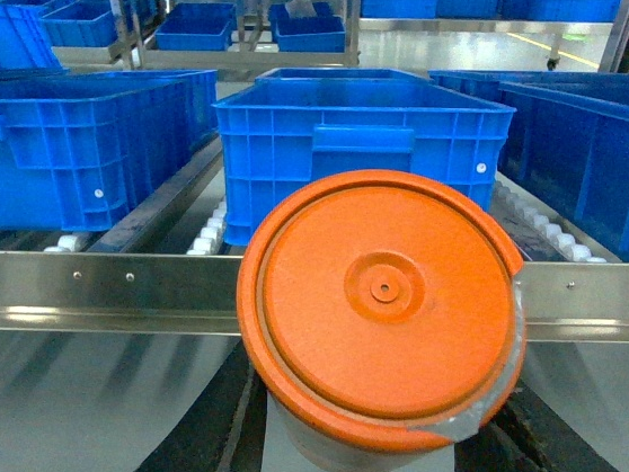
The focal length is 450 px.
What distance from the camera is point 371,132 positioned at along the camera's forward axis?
0.464 m

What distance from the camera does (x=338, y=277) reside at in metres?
0.067

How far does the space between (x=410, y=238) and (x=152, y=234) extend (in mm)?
537

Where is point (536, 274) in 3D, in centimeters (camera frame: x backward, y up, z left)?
(-48.8, -4.1, -23.7)

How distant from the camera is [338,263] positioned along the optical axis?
6.7 centimetres

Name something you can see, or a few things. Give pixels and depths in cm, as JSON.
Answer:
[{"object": "round orange cap", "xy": [380, 303], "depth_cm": 6.6}]

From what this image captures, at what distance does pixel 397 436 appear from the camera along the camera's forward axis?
6.1cm

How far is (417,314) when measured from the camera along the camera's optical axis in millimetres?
65

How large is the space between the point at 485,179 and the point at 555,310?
6.53 inches

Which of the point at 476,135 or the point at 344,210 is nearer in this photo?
the point at 344,210

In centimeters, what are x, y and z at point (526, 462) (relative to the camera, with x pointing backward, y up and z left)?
(-6.4, -3.2, -3.0)

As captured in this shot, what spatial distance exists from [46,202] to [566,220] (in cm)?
72.3

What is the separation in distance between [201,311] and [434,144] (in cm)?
31.2

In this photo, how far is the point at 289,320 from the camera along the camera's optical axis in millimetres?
65

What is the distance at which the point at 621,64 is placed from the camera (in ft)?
3.489

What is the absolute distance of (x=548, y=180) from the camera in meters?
0.703

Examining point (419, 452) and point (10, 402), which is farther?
point (10, 402)

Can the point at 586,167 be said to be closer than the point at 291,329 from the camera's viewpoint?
No
